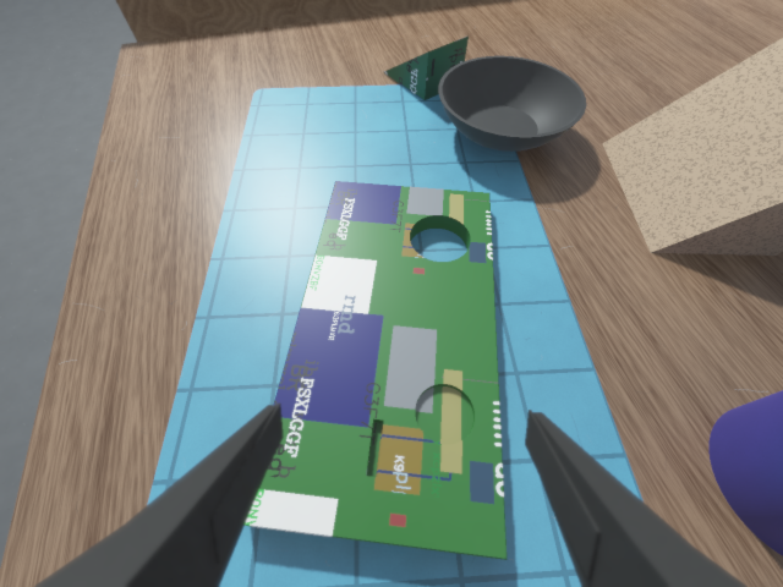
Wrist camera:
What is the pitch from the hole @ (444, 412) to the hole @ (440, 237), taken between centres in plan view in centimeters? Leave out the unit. 11.3
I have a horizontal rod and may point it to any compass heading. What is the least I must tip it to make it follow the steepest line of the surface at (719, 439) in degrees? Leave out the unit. 89
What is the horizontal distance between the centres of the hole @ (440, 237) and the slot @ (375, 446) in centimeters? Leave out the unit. 13.4
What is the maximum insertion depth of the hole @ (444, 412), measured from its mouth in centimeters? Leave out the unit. 0.4
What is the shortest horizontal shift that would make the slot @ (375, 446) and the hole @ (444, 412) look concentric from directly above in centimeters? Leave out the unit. 3.7
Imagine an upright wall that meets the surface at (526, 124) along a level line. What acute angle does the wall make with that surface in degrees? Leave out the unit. 90
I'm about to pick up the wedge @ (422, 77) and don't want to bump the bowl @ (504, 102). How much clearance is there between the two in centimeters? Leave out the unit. 1.7
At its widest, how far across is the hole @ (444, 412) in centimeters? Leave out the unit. 2.9
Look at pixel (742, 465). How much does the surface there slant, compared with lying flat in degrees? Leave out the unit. 89
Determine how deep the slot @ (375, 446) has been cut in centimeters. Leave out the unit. 0.5
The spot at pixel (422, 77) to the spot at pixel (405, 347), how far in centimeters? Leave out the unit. 26.2
